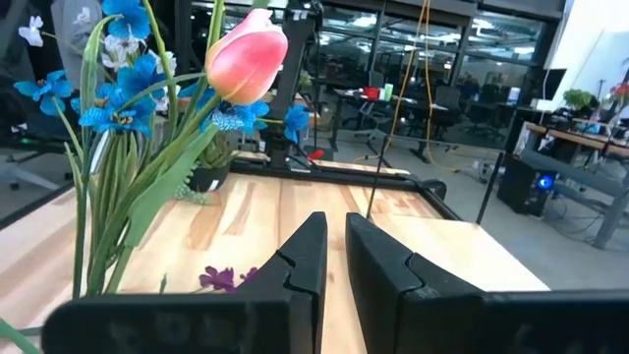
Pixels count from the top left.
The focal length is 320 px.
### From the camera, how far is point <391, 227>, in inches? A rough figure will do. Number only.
20

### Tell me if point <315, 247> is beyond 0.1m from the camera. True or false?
false

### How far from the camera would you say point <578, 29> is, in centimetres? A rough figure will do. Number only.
440

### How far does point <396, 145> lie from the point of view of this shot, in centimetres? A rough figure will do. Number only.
479

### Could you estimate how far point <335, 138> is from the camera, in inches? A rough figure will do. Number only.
174

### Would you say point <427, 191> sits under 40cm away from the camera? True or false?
false

